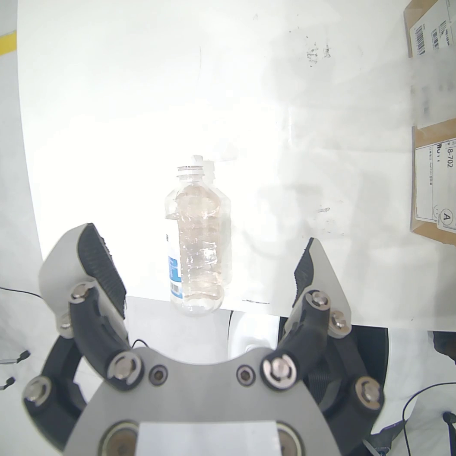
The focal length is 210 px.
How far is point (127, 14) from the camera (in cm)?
23.0
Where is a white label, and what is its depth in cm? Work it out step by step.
Location: (172, 235)
Edge pixels: (171, 219), (176, 297)
Apparent size = √((176 - 171)² + (297 - 219)²) = 78 px
Actual size ≈ 8.9 cm
Distance = focal length × actual size / apparent size = 210 × 8.9 / 78 = 24.0 cm
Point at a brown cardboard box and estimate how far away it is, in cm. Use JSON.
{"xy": [418, 140], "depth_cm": 19.3}
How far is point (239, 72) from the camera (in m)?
0.223
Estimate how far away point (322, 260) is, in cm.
11.2
